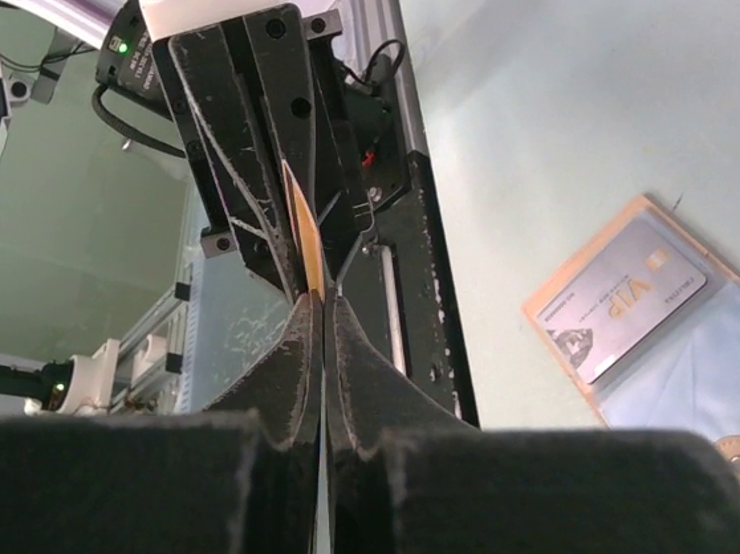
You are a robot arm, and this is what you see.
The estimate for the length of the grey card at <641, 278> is nine centimetres.
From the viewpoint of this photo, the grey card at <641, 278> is thirty-two centimetres away.
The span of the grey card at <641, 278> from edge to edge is five centimetres.
